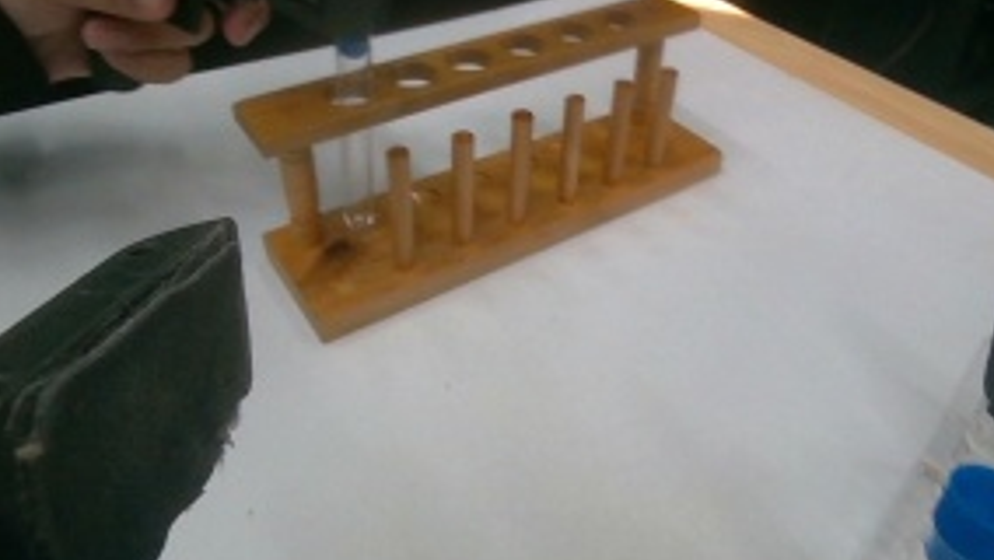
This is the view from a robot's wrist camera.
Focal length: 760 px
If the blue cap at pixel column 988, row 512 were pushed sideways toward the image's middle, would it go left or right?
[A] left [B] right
A
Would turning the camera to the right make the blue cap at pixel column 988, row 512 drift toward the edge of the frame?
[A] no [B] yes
A
